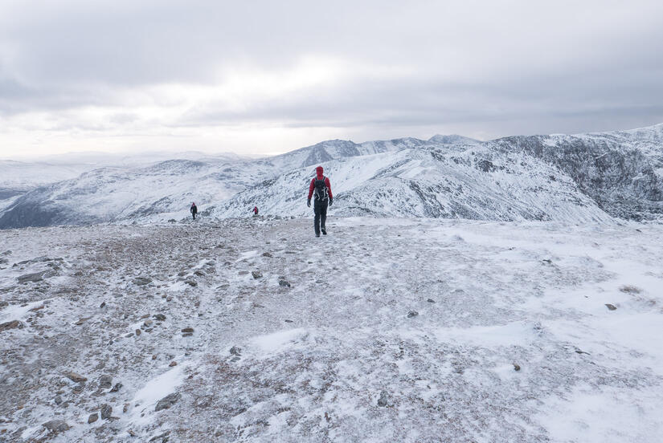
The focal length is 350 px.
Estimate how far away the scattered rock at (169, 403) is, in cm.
452.1
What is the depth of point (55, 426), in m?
4.197
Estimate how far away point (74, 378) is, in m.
5.098
